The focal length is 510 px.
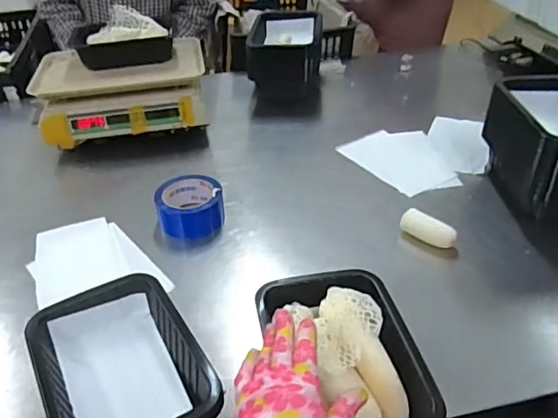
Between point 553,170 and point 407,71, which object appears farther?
point 407,71

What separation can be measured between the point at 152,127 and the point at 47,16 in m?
0.721

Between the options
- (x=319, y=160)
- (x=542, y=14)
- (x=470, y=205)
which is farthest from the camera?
(x=542, y=14)

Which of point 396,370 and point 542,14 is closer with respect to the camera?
point 396,370

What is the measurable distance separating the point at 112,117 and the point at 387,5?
3.135 feet

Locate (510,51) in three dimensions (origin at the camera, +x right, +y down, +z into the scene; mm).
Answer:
(589, -401, 1348)

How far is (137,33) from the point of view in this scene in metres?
1.045

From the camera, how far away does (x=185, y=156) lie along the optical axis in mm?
1039

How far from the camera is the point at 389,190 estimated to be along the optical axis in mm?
873

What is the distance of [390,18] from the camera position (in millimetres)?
1566

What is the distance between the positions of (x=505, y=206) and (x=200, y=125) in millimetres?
569

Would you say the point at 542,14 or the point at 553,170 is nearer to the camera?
the point at 553,170

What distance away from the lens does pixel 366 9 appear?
1.577 m

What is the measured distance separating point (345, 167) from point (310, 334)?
0.513m

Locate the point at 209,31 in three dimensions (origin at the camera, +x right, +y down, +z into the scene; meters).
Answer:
(-0.215, -0.547, 1.591)

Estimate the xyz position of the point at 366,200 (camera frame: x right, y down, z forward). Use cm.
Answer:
(14.5, -1.4, 86.0)

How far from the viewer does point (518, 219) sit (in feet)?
2.619

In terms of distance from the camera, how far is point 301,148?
1012 mm

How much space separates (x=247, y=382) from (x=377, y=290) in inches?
8.60

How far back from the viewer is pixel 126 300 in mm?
620

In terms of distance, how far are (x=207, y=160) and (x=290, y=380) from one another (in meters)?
0.676

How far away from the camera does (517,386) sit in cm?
61.3

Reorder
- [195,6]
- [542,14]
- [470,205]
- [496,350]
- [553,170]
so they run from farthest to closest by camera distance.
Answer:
[195,6], [542,14], [470,205], [553,170], [496,350]
